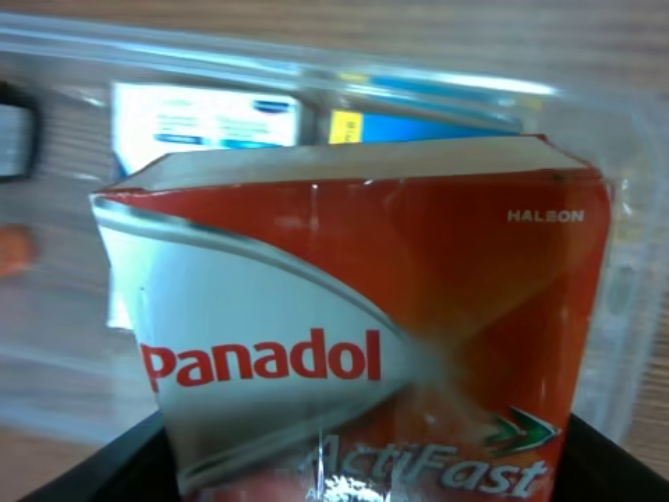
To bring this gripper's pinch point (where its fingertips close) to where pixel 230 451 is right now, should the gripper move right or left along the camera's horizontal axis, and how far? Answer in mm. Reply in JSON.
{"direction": "left", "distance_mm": 22}

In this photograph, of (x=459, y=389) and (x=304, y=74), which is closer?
(x=459, y=389)

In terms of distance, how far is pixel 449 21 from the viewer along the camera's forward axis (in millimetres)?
201

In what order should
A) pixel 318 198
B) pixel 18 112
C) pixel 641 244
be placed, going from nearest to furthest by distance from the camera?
pixel 318 198, pixel 641 244, pixel 18 112

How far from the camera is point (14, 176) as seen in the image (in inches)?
9.75

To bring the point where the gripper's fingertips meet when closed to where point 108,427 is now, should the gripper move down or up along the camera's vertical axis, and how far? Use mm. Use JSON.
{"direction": "down", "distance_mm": 74}

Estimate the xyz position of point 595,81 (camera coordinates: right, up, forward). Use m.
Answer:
(0.116, 0.075, 0.192)

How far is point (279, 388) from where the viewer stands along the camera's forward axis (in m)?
0.073

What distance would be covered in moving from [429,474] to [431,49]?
0.613 ft

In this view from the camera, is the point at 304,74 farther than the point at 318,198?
Yes

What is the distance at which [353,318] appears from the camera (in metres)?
0.067

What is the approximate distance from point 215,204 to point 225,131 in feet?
0.442

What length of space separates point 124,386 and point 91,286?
6.3 centimetres

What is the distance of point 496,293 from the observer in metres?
0.063

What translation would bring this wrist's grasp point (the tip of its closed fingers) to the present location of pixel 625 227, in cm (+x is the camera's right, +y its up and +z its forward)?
(12.9, 4.5, 10.6)

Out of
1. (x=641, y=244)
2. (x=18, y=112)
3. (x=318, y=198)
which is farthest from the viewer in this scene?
(x=18, y=112)

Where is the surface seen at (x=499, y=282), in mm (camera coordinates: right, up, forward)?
(23, -4, 63)

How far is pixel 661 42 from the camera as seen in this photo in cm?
18.4

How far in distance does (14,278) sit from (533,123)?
0.302 metres

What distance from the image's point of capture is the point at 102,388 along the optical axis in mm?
281

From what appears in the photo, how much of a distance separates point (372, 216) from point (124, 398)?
270mm

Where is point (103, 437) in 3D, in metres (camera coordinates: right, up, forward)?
(-0.143, -0.116, 0.288)

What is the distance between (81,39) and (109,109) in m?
0.038

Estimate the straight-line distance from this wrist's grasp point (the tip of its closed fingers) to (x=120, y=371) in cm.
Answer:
22.7

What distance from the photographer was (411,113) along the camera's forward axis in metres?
0.212

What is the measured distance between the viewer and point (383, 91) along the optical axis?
21.3cm

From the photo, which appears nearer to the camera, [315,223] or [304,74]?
[315,223]
